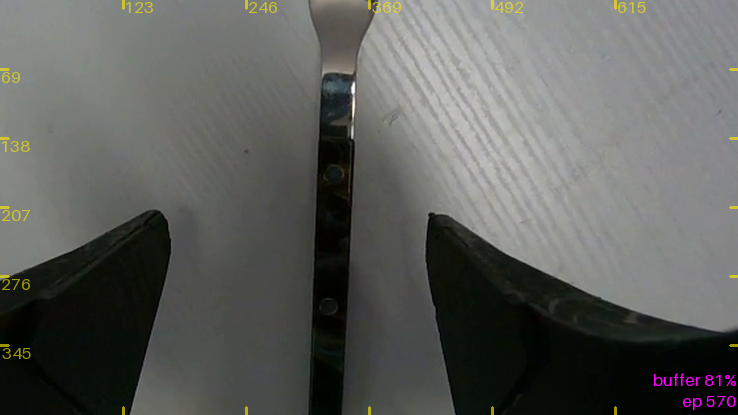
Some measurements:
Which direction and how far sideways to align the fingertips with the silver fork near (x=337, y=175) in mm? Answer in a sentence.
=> The left/right gap between the gripper fingers and the silver fork near (x=337, y=175) measures 13 millimetres to the right.
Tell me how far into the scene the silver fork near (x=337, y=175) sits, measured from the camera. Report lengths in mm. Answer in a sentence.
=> The silver fork near (x=337, y=175) has a depth from the camera of 178 millimetres.
